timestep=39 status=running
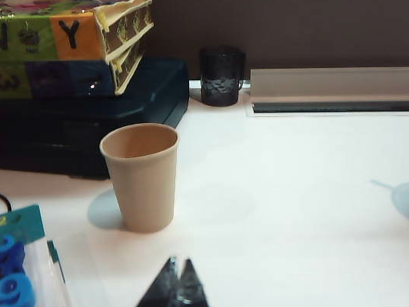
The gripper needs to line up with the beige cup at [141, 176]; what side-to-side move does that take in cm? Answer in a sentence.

The TCP must translate sideways to align with the beige cup at [141, 176], by 5.7 centimetres left.

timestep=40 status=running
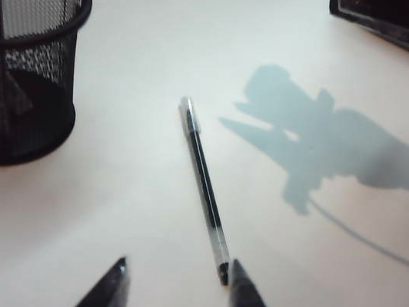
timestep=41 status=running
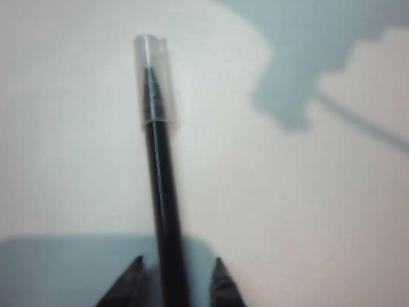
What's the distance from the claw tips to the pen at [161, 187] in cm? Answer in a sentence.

The distance separating the pen at [161, 187] from the fingertips is 2.7 centimetres.

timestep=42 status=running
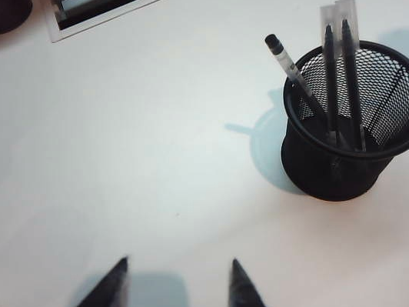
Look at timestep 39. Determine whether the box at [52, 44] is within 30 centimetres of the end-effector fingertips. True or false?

false

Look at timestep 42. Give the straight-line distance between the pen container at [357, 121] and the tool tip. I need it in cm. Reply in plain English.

Distance from the fingertips to the pen container at [357, 121]: 19.7 centimetres.

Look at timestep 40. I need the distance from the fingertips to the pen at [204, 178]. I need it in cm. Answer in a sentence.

The Euclidean distance from the gripper fingertips to the pen at [204, 178] is 15.4 centimetres.

